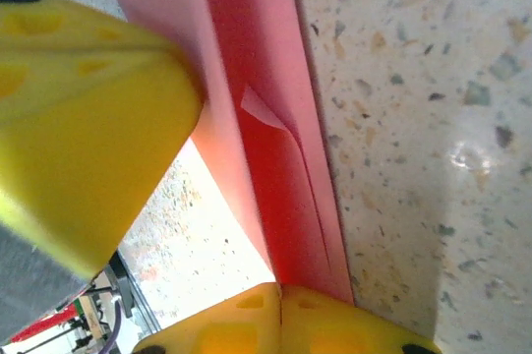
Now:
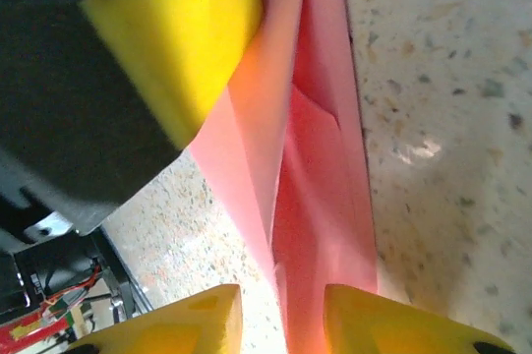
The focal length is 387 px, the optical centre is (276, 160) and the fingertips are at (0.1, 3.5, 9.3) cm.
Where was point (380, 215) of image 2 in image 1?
[352, 237]
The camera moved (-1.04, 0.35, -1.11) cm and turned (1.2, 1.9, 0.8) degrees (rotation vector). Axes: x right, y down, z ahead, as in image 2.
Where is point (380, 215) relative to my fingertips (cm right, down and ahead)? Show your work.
Match in image 1: (352, 237)
Lens distortion: small
Corrected for the turn = (352, 237) rotated by (-1.2, -1.9, -0.8) degrees = (340, 244)
Disparity in x = 340 - 380 = -40 px
Pixels from centre = 340 - 276 = 64 px
Depth = (focal length × move right - pixels from centre × move ahead) / disparity = (387 × (-1.04) - 64 × (-1.11)) / (-40) = (-402.48 - (-71.04)) / (-40) = -331.44 / (-40) = 8.3 cm
Right of the camera = (x - centre x) × depth / focal length = (380 - 276) × 8.3 / 387 = 2.2 cm
Down from the camera = (y - centre y) × depth / focal length = (215 - 160) × 8.3 / 387 = 1.2 cm
From the fingertips = (right, down, depth) - fingertips = (2.2, 1.2, 8.3) - (0.1, 3.5, 9.3) = (2.1, -2.3, -1.0) cm
Would closing now pinch that exact spot? no
